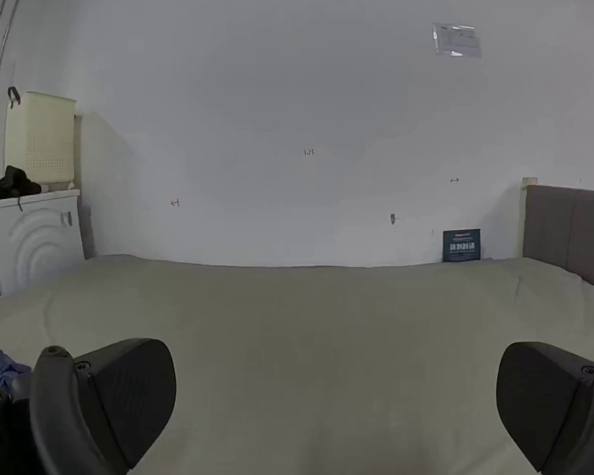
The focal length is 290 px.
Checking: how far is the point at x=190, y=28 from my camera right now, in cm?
Close to 110.3cm.
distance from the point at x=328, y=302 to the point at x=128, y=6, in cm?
I'd say 185.2cm.
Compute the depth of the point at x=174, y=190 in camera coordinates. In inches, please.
Looks like 50.8in.
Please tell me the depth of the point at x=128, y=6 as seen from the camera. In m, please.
Looks like 1.125m.
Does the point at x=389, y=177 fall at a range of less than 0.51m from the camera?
no
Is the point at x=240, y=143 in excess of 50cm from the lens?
yes
